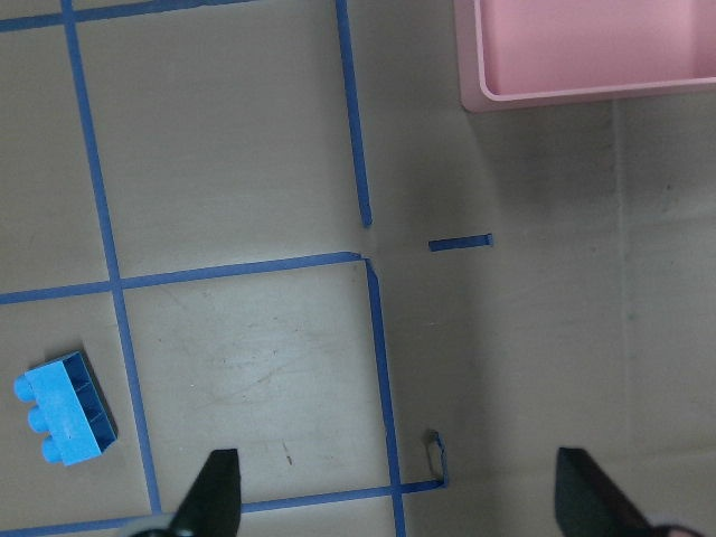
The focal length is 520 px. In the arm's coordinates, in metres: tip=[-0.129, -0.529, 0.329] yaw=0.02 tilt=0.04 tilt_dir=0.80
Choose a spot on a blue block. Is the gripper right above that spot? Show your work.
Blue block: at (68, 411)
Where the gripper would land: (366, 301)
Offset right in the image ≈ -0.273 m
Offset up in the image ≈ -0.092 m
Image right, in the arm's axes = (cos(yaw), sin(yaw)) = (cos(0.02), sin(0.02)) = (1.000, 0.020)
Image up, in the arm's axes = (-sin(yaw), cos(yaw)) = (-0.020, 1.000)
Move = offset right · image right + offset up · image up = -0.273 · (1.000, 0.020) + (-0.092) · (-0.020, 1.000) = (-0.271, -0.097) m
Target = tip + move = (-0.129, -0.529) + (-0.271, -0.097) = (-0.400, -0.626) m
Distance to move = √((-0.271)² + (-0.097)²) = 0.288 m
Lined up (within 0.02 m)? 0.288 ≥ 0.02, so no
